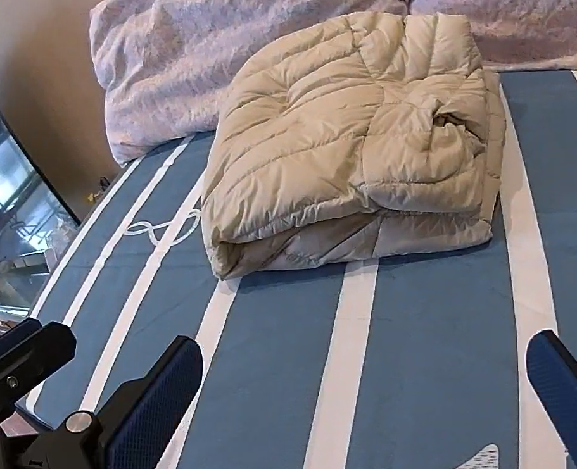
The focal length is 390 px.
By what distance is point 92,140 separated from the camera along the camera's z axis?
1028 mm

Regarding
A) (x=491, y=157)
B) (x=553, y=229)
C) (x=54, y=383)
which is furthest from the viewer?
(x=54, y=383)

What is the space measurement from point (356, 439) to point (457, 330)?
0.326 feet

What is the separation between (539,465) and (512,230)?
0.183 metres

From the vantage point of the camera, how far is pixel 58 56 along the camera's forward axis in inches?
32.97

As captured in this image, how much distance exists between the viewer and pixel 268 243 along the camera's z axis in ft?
1.075

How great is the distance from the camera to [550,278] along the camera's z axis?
0.229m

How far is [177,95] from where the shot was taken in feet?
2.158

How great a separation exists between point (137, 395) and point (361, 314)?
22.1 centimetres

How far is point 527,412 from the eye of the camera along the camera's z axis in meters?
0.179

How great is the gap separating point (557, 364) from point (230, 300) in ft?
1.003

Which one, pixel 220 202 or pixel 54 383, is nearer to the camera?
pixel 220 202

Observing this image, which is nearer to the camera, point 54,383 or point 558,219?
point 558,219

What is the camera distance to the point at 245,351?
308 mm

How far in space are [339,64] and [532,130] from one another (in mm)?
215

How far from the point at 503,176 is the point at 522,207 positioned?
0.153 ft

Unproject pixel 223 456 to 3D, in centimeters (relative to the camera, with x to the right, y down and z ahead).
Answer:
(-5.4, 15.9, 24.9)

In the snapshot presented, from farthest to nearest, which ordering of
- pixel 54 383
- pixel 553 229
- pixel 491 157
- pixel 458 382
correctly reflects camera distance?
pixel 54 383, pixel 491 157, pixel 553 229, pixel 458 382

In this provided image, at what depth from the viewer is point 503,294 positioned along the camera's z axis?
0.787 feet

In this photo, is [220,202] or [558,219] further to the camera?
[220,202]

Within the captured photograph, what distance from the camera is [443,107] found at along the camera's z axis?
27.6 cm

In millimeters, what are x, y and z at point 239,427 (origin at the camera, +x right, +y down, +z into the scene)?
(-41, 140, 261)

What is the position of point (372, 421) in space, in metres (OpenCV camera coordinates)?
(0.049, 0.119, 0.224)
